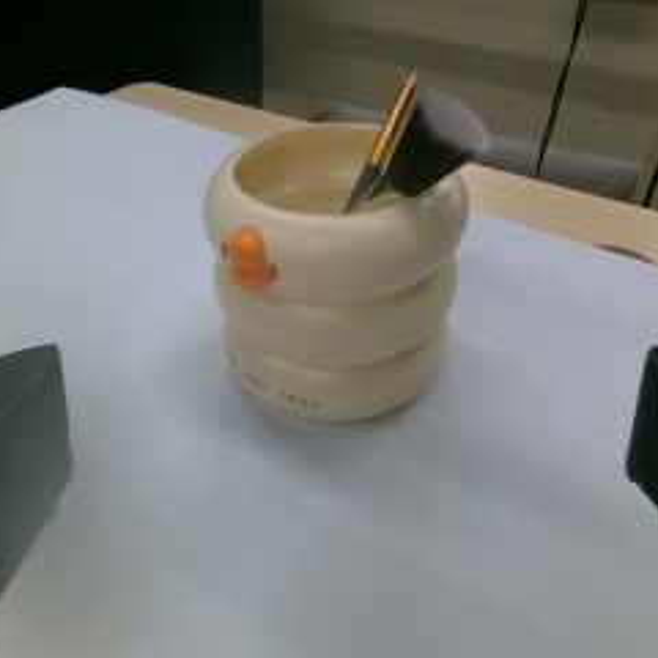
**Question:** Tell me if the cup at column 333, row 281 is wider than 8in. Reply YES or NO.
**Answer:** NO

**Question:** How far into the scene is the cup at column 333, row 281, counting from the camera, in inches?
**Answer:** 7.9in

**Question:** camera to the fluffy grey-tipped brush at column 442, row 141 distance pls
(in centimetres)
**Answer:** 17.9cm

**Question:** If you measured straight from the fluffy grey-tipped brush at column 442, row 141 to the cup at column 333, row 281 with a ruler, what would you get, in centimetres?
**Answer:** 5.6cm

